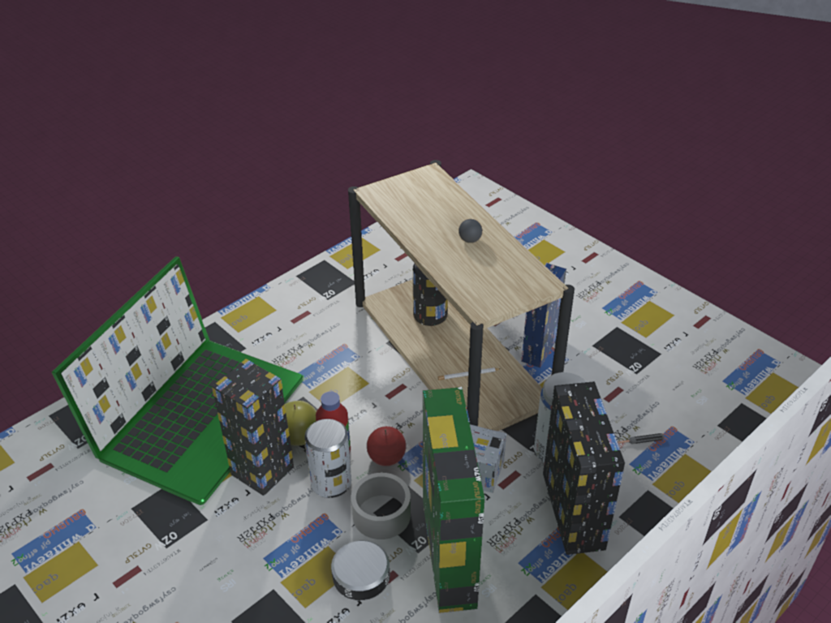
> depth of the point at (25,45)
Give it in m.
About 4.06 metres
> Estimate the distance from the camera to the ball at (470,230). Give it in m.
About 1.55 metres
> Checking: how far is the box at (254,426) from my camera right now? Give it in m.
About 1.43 metres
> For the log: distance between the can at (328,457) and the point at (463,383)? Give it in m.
About 0.34 metres
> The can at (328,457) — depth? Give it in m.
About 1.46 metres
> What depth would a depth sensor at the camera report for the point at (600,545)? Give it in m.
About 1.44 metres
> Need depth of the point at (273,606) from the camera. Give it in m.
About 1.39 metres
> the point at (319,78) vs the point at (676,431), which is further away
The point at (319,78)
